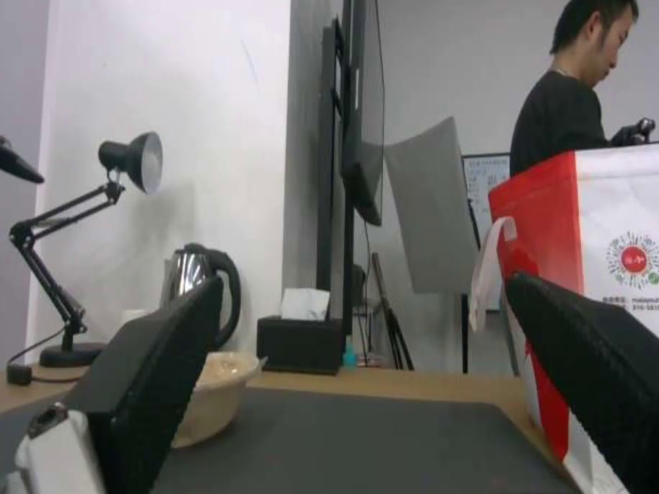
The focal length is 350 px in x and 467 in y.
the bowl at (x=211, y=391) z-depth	42.9 centimeters
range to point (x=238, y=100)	103.2 centimeters
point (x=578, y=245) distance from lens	37.0 centimeters
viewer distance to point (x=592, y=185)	37.2 centimeters
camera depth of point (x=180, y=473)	38.5 centimeters
